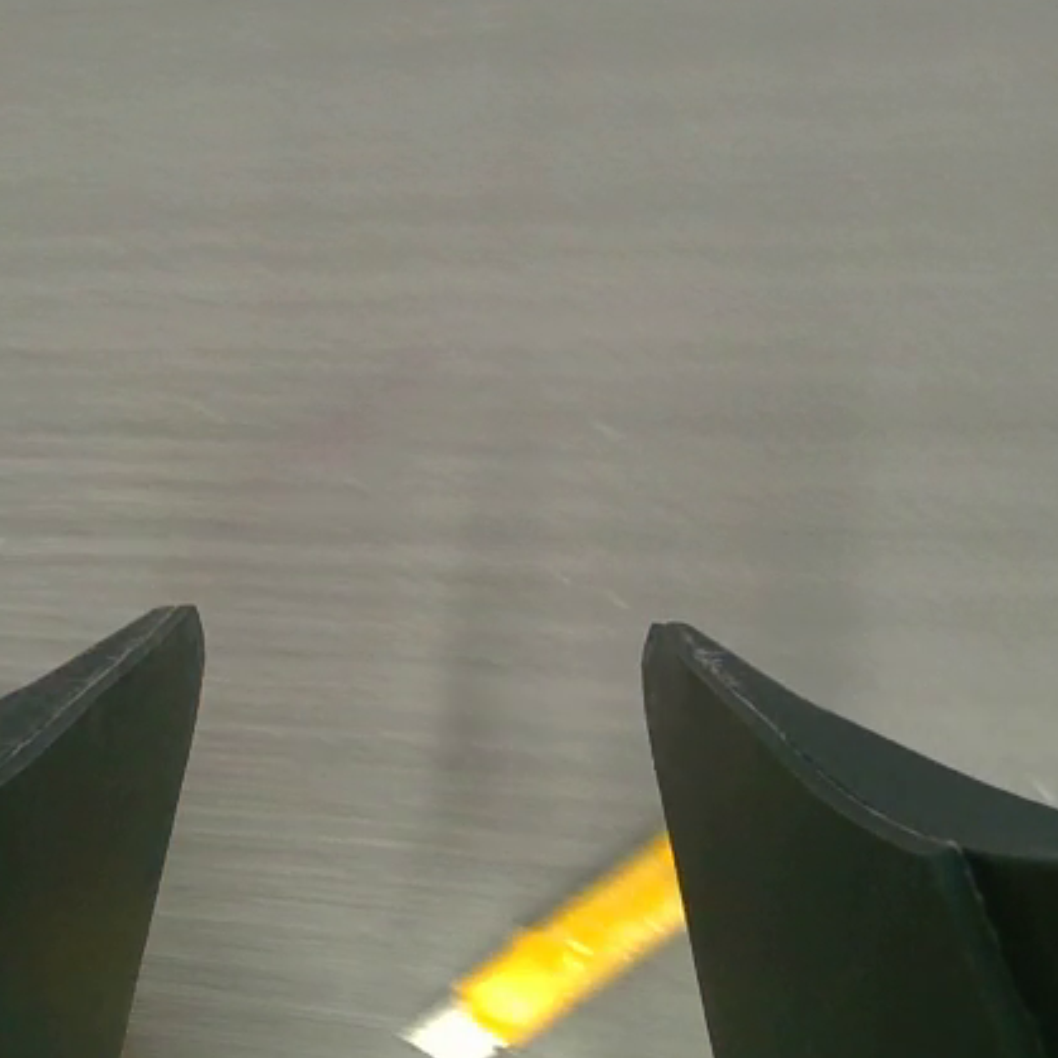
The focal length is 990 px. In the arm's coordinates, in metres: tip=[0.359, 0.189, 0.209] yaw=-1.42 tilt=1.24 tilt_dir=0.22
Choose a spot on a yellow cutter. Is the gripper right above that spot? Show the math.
Yellow cutter: at (624, 917)
Going straight down, the gripper lands at: (549, 783)
Offset right in the picture ≈ 0.022 m
Offset up in the picture ≈ -0.042 m
Picture right, in the arm's axes = (cos(yaw), sin(yaw)) = (cos(-1.42), sin(-1.42)) = (0.150, -0.989)
Picture up, in the arm's axes = (-sin(yaw), cos(yaw)) = (0.989, 0.150)
Move = offset right × picture right + offset up × picture up = 0.022 × (0.150, -0.989) + (-0.042) × (0.989, 0.150) = (-0.038, -0.028) m
Target = tip + move = (0.359, 0.189) + (-0.038, -0.028) = (0.321, 0.161) m
Distance to move = √((-0.038)² + (-0.028)²) = 0.047 m
Lined up (within 0.02 m)? 0.047 ≥ 0.02, so no
